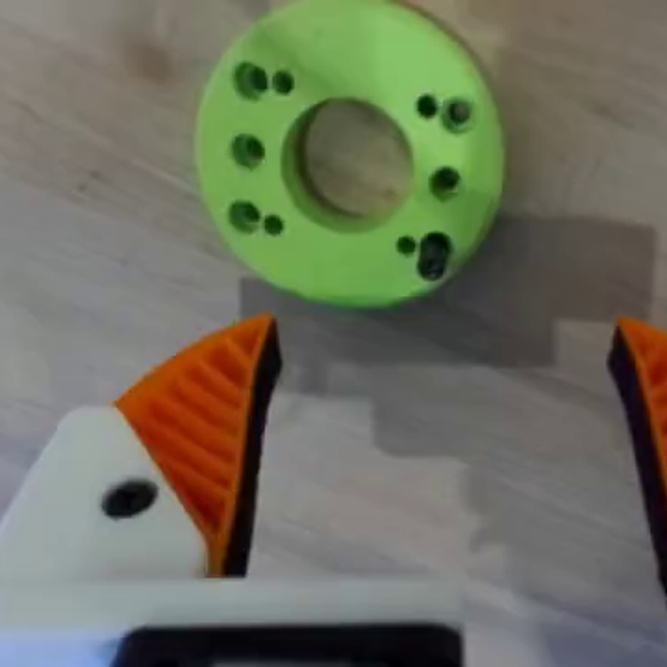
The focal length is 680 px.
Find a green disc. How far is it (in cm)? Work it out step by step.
Position in the image: (330, 49)
Opposite edges: (197, 153), (503, 153)
Span in pixels = 503 - 197 = 306 px
Real span ~ 8.8 cm
Distance = focal length * real span / span in pixels = 680 * 8.8 / 306 = 19.6 cm
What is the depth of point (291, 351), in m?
0.241
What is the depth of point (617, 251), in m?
0.221
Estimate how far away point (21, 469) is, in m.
0.266
